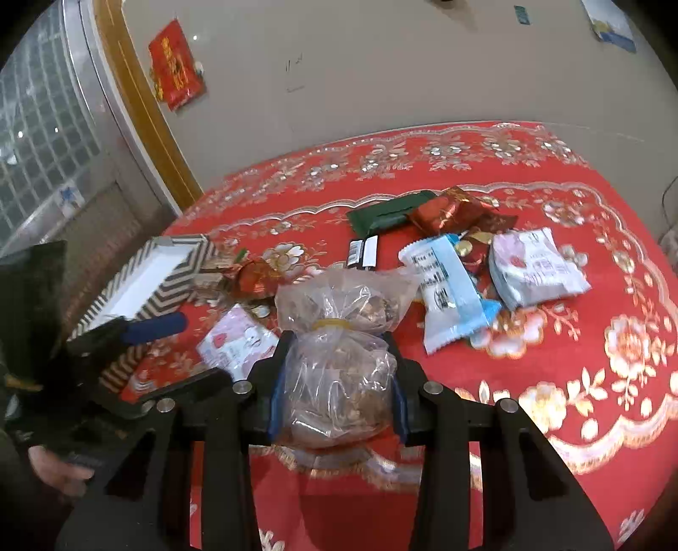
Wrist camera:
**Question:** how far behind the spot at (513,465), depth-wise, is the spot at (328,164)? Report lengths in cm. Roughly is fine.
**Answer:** 40

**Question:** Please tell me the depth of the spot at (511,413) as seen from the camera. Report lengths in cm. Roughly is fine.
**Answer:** 6

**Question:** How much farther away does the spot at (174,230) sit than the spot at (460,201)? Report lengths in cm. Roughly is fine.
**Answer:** 30

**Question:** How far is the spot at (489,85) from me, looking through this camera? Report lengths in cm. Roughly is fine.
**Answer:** 37

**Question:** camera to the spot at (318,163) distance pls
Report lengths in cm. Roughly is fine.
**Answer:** 46

